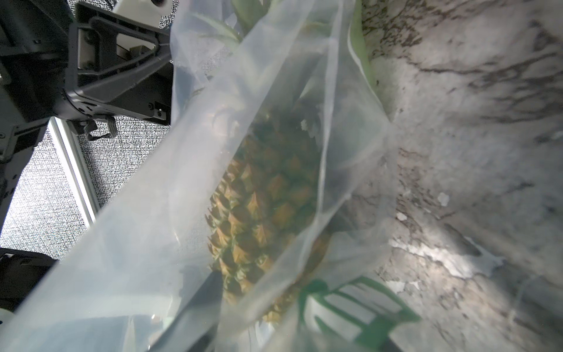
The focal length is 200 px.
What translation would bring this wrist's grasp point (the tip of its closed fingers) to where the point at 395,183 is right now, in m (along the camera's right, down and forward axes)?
(0.069, -0.044, 0.019)

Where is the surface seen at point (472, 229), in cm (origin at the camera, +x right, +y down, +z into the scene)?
(8.4, 2.3, 8.3)

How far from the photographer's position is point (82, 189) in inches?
20.31

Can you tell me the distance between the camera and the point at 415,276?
0.11 metres

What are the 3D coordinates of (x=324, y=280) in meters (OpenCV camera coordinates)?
(0.023, 0.048, 0.093)

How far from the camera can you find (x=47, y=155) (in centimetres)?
46.5

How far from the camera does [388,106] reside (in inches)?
4.51

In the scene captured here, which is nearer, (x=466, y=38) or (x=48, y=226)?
(x=466, y=38)

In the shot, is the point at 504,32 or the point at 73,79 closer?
the point at 504,32

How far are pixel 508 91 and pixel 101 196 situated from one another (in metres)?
0.77

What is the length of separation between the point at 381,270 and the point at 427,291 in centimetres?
2.7

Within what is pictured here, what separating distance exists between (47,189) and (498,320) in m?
0.79

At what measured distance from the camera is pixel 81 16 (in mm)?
134

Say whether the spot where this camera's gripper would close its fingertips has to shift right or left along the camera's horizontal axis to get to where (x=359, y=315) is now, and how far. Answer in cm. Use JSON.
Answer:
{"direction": "right", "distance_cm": 2.8}

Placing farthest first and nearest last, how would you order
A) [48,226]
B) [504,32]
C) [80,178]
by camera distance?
[48,226]
[80,178]
[504,32]

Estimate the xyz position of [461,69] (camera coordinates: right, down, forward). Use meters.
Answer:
(0.079, -0.040, 0.083)

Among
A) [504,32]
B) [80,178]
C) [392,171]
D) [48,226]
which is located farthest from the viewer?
[48,226]

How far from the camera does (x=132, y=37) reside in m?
0.14

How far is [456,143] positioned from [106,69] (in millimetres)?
213

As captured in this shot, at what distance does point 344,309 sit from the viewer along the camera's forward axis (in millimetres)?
75

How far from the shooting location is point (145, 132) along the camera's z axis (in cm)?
52.4

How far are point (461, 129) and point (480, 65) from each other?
23 millimetres

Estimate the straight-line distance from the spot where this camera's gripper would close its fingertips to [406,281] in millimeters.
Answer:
76

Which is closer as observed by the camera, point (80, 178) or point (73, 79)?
point (73, 79)

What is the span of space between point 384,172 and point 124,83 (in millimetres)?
185

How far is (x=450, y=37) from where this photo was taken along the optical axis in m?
0.09

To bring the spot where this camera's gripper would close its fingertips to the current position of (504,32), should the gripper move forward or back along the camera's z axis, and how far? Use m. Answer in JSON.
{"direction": "back", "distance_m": 0.024}
